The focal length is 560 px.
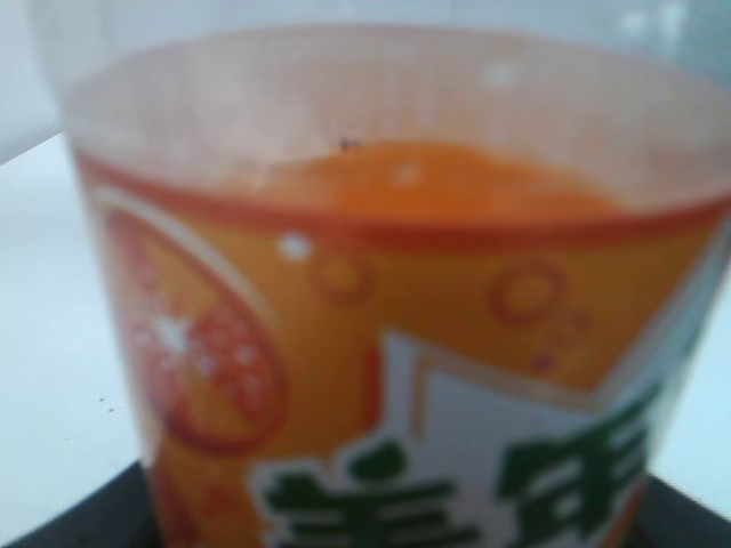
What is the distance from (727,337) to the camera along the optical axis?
0.866 ft

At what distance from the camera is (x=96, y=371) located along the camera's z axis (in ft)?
0.793

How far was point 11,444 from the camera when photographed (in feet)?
0.678

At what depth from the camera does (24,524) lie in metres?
0.180

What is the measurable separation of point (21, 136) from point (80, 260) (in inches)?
10.28

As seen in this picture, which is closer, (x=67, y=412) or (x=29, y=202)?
(x=67, y=412)

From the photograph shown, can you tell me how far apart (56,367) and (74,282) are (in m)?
0.070

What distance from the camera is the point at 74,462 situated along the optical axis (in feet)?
0.656

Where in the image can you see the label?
(387, 344)

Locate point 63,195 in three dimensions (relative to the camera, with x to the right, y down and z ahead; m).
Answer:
(-0.212, -0.042, 0.397)

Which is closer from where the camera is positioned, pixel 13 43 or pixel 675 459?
pixel 675 459

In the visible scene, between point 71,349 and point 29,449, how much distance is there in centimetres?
5.7

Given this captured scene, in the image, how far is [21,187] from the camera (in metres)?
0.407

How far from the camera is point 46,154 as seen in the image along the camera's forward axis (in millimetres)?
466

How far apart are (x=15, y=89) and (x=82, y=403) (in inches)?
15.36

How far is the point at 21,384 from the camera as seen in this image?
0.235m

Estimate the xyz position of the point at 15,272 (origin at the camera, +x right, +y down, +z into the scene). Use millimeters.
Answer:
(-192, 9, 310)

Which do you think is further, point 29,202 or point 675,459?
point 29,202
